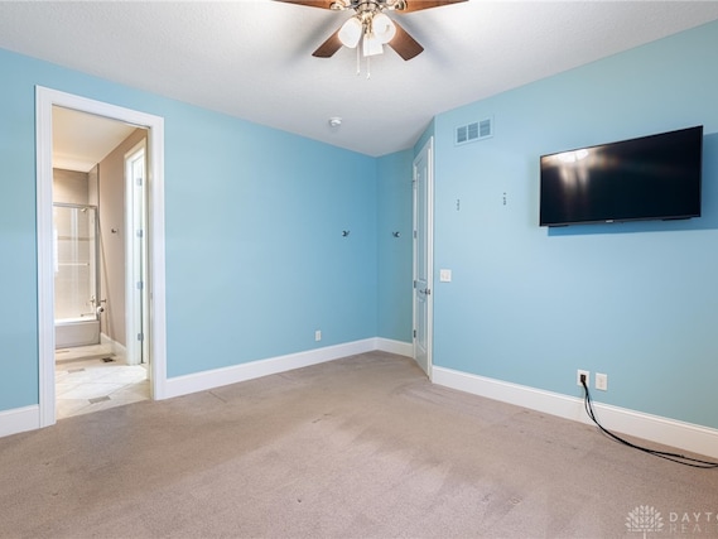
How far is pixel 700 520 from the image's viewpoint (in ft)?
5.65

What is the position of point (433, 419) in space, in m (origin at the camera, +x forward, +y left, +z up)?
(2.84, -0.57, -1.15)

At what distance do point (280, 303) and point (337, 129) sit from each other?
6.52ft

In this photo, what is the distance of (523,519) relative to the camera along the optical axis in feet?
5.66

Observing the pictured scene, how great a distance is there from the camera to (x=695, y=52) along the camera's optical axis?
2291 millimetres

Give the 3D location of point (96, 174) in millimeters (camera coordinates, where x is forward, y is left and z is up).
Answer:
(5526, 3859, 1391)

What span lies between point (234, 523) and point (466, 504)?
111 centimetres

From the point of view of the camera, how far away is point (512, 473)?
2.10 m

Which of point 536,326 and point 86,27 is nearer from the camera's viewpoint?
point 86,27

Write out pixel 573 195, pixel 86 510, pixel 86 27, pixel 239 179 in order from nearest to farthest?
pixel 86 510 < pixel 86 27 < pixel 573 195 < pixel 239 179

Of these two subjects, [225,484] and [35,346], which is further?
[35,346]

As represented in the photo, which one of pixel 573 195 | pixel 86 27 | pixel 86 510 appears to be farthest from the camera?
pixel 573 195

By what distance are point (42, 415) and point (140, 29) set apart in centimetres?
271

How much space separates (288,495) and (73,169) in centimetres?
610

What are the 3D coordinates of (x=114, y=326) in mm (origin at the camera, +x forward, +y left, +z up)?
(4985, 3248, -755)

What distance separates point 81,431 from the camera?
266cm

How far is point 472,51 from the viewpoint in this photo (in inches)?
98.3

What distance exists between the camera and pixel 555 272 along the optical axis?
2907 millimetres

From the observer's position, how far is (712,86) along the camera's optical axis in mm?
2245

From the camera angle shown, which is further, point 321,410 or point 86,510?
point 321,410

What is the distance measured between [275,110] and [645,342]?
352 cm

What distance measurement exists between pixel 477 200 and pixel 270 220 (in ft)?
6.98

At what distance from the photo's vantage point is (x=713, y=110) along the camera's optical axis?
224 centimetres
